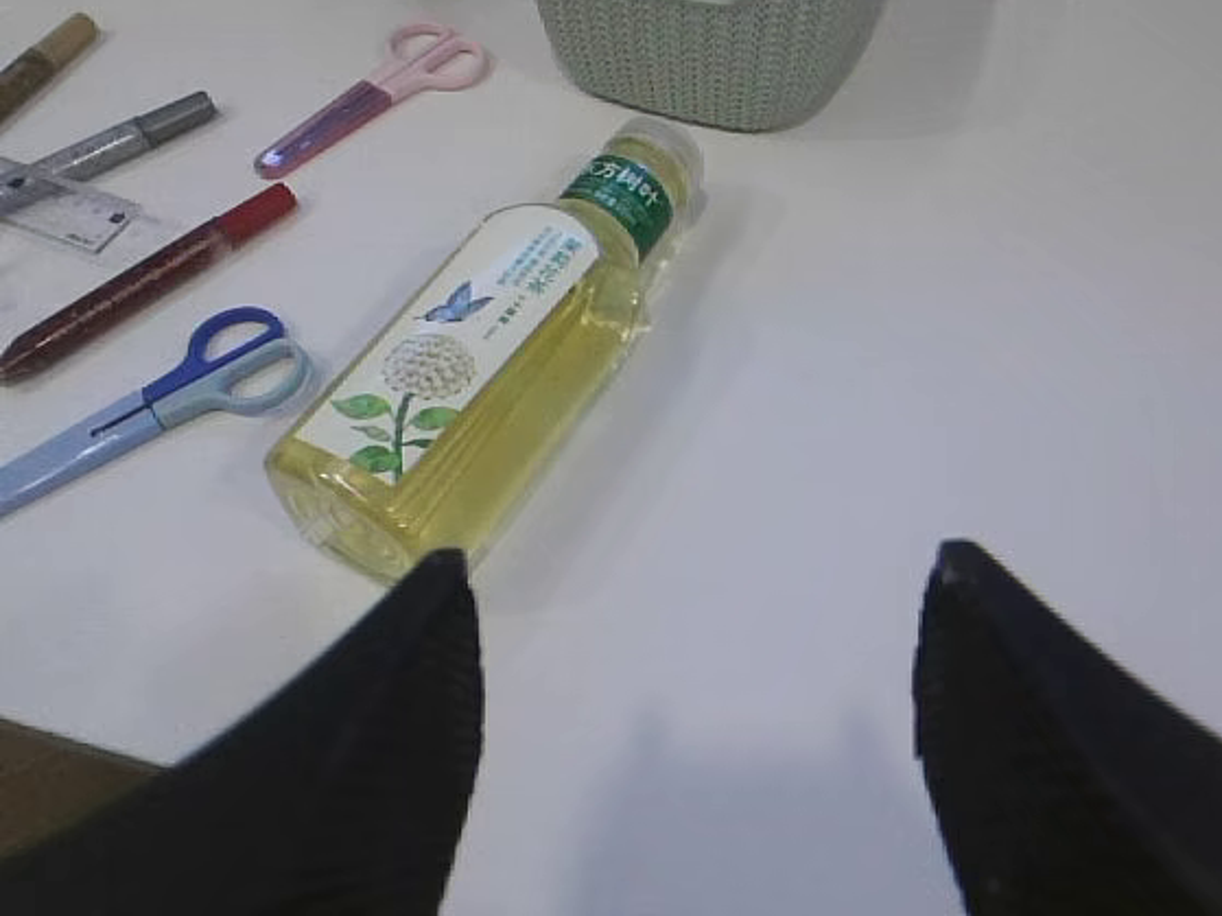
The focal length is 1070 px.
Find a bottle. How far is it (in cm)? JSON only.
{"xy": [492, 361], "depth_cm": 33.8}
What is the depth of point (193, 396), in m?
0.388
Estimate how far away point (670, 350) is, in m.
0.419
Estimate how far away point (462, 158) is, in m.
0.481
